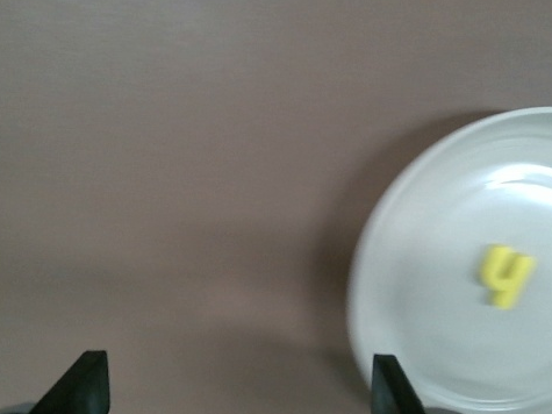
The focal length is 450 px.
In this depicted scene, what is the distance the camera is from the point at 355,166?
9.80 inches

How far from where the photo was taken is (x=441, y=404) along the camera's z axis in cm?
26.7

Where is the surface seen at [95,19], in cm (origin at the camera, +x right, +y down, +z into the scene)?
(-9.3, -9.7, 22.9)

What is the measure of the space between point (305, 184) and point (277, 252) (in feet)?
0.14

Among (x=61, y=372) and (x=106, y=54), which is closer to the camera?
(x=106, y=54)

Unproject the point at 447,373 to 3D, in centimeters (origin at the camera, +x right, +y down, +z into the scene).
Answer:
(10.3, 10.0, 26.9)

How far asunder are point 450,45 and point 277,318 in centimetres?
17.9

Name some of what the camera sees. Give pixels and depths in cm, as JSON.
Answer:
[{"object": "beige plate", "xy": [422, 234], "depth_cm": 25.1}]

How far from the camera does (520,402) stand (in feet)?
0.89

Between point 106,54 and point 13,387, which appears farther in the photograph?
point 13,387

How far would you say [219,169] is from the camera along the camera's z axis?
24.6 cm

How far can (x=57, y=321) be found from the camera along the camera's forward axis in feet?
0.84

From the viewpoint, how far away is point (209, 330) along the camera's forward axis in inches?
10.32

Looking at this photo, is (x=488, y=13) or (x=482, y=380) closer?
(x=488, y=13)

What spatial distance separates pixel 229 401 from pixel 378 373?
16.1cm

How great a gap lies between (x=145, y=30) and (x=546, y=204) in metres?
0.24

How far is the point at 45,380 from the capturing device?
263 mm

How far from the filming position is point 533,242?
257 mm
